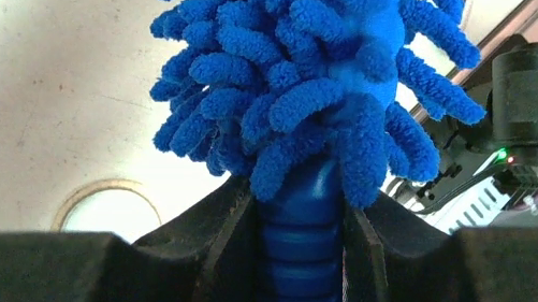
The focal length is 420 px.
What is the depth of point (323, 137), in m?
0.099
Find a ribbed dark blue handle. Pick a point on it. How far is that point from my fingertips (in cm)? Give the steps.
Where the fingertips would meet: at (299, 161), depth ≈ 14.9 cm
Ribbed dark blue handle: at (300, 223), depth ≈ 9.9 cm
Ahead = object depth − fingertip depth = 9.9 − 14.9 = -5.0 cm
Right of the fingertips ≈ 0.1 cm
Down from the fingertips ≈ 0.9 cm
Distance = √(ahead² + right² + down²) = √((-5.0)² + 0.1² + 0.9²) = 5.1 cm
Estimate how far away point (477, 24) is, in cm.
43.6
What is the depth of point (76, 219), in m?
0.343
